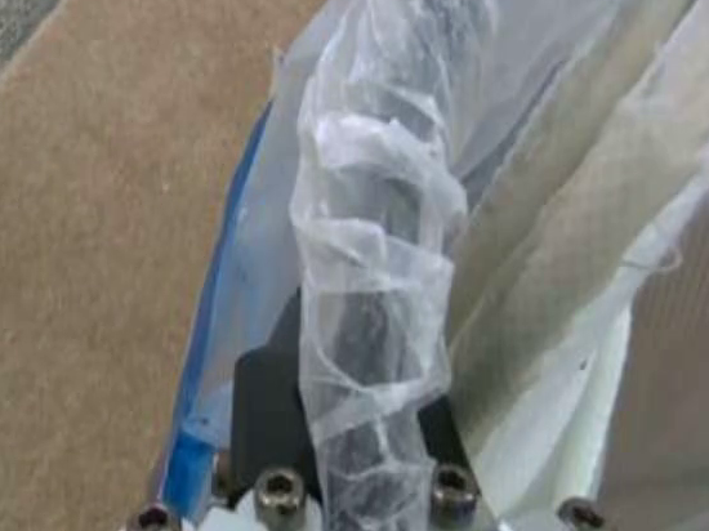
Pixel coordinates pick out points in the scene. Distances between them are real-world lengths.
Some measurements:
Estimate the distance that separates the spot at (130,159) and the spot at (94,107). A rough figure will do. Roughly 45mm
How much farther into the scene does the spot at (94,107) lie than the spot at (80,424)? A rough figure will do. Roughly 97mm
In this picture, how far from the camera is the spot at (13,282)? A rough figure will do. Roughly 401mm
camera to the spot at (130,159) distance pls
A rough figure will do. Roughly 471mm
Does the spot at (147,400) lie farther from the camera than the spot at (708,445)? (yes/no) Yes
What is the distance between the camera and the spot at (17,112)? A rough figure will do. Roughly 455mm
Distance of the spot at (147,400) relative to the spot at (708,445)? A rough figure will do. Roughly 314mm
